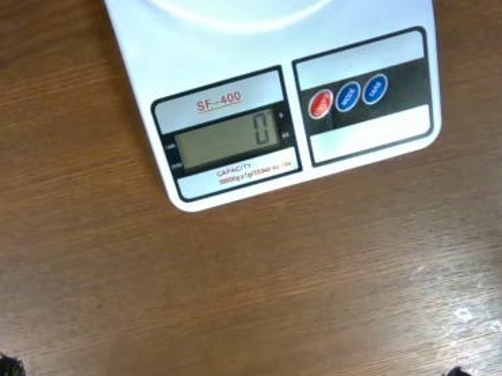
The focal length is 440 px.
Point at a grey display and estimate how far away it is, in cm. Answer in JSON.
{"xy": [236, 135], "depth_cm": 22.9}
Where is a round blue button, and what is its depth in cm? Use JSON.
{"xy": [378, 84], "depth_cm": 22.5}
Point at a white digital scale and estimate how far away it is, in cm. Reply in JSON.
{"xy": [284, 79], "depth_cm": 22.0}
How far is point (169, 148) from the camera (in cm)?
22.9
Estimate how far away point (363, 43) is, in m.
0.217
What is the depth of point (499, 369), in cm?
29.8
